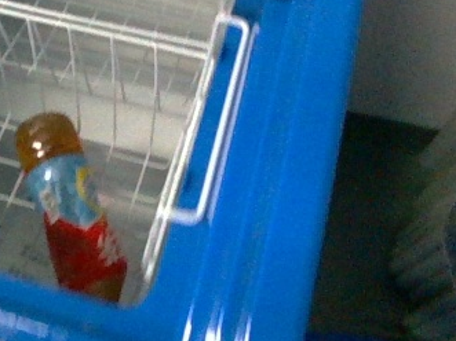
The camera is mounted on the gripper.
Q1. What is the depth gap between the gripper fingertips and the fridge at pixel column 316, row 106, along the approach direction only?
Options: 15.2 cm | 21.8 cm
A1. 15.2 cm

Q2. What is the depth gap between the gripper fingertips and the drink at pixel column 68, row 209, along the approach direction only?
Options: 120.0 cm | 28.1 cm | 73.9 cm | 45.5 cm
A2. 28.1 cm

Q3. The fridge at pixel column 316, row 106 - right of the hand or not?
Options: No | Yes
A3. Yes

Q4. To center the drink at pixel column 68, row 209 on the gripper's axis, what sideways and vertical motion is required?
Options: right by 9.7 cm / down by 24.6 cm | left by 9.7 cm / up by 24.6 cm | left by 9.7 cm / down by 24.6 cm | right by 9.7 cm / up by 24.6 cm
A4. left by 9.7 cm / down by 24.6 cm

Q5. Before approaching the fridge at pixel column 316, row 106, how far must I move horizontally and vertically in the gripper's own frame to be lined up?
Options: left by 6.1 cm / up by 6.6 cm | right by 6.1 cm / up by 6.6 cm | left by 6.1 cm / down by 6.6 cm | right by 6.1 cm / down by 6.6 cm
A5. right by 6.1 cm / down by 6.6 cm

